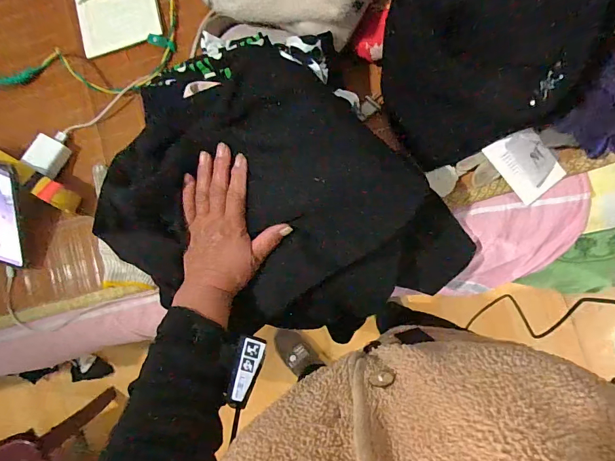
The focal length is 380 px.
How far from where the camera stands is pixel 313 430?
0.249 m

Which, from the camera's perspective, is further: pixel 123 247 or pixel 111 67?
pixel 111 67

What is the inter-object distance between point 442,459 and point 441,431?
0.57 inches

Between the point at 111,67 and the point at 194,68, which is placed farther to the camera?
the point at 111,67

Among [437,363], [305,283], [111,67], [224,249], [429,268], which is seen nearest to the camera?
[437,363]

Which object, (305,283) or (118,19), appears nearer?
(305,283)

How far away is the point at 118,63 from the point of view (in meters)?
0.593

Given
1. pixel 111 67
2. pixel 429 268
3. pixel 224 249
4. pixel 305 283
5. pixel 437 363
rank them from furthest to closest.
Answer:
1. pixel 111 67
2. pixel 429 268
3. pixel 305 283
4. pixel 224 249
5. pixel 437 363

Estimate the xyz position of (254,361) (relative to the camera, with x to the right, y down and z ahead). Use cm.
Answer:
(-5.5, 13.5, 38.9)

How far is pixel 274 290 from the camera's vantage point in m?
0.458

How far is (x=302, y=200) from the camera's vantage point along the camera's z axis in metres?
0.467

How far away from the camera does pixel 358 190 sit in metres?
0.501

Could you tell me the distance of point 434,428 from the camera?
211 millimetres

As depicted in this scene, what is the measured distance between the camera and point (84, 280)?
0.574 m

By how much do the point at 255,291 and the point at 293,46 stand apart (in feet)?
1.007

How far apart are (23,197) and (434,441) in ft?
2.098

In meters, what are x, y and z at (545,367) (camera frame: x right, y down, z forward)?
(0.141, 0.082, 0.232)

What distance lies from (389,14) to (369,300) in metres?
0.368

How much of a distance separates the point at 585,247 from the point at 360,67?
417 millimetres

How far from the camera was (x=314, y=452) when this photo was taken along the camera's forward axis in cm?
23.3

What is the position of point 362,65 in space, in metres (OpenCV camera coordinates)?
(0.080, -0.243, 0.557)

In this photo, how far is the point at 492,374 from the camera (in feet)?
0.742

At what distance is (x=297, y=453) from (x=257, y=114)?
0.336 m
